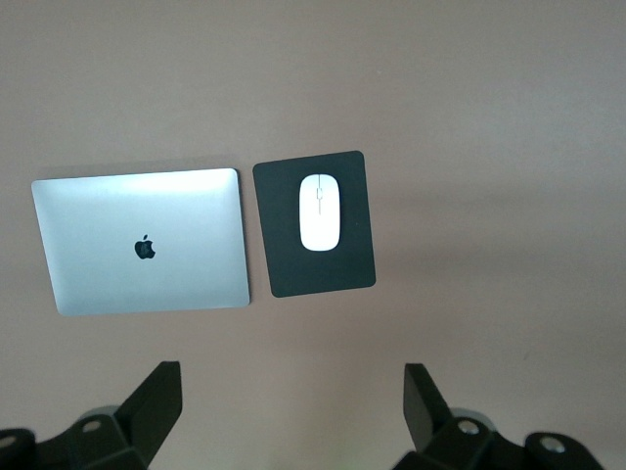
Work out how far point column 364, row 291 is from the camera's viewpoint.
about 595 millimetres

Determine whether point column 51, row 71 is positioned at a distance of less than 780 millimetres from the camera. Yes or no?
yes

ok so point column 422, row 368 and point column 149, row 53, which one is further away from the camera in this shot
point column 149, row 53

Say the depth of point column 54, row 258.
about 575 millimetres

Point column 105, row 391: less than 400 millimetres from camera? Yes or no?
no

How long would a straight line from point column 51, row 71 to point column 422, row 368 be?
about 630 millimetres

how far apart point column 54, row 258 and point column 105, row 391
about 234 millimetres

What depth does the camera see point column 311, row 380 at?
about 624 millimetres

